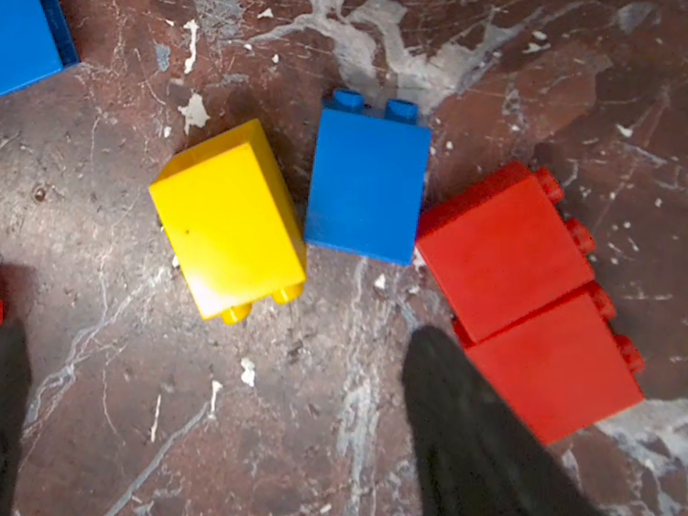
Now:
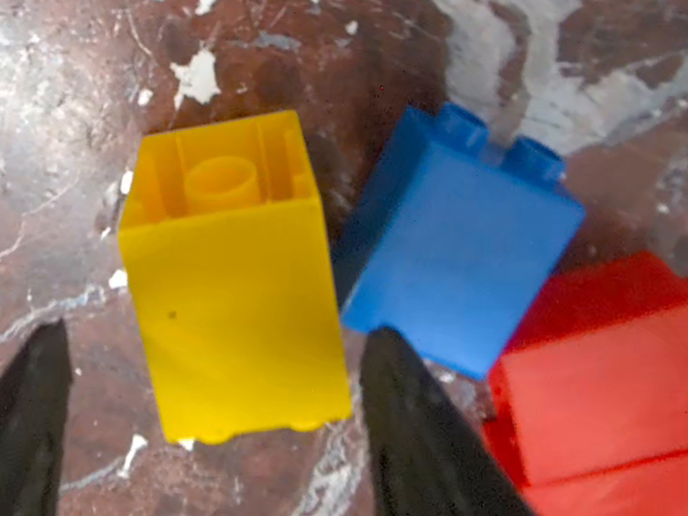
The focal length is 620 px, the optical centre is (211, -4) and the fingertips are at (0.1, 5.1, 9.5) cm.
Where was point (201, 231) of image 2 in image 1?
[190, 176]
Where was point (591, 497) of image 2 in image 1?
[520, 343]
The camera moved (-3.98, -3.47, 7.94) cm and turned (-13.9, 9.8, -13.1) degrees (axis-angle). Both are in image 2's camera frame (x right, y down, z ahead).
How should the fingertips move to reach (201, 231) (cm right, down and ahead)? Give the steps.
Match in image 1: (190, 176)
Lens distortion: small
Without the rotation = (190, 176) rotated by (13.9, -9.8, 13.1) degrees = (62, 3)
Disparity in y = 3 - 231 = -228 px
Pixels from centre = 3 - (-4) = 7 px
Depth = (focal length * move down - pixels from centre * move ahead) / disparity = (620 * (-3.47) - 7 * 7.94) / (-228) = (-2151.4 - 55.58) / (-228) = -2206.98 / (-228) = 9.7 cm
Right of the camera ≈ -0.2 cm
Down from the camera ≈ 3.4 cm
From the fingertips = (right, down, depth) - fingertips = (-0.2, 3.4, 9.7) - (0.1, 5.1, 9.5) = (-0.3, -1.7, 0.2) cm
Between the fingers? maybe
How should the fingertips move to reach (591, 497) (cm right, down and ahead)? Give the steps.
Match in image 1: (520, 343)
Lens distortion: small
Without the rotation = (520, 343) rotated by (13.9, -9.8, 13.1) degrees = (318, 193)
Disparity in y = 193 - 497 = -304 px
Pixels from centre = 193 - (-4) = 197 px
Depth = (focal length * move down - pixels from centre * move ahead) / disparity = (620 * (-3.47) - 197 * 7.94) / (-304) = (-2151.4 - 1564.18) / (-304) = -3715.58 / (-304) = 12.2 cm
Right of the camera ≈ 7.5 cm
Down from the camera ≈ 9.2 cm
From the fingertips = (right, down, depth) - fingertips = (7.5, 9.2, 12.2) - (0.1, 5.1, 9.5) = (7.4, 4.1, 2.7) cm
Between the fingers? no
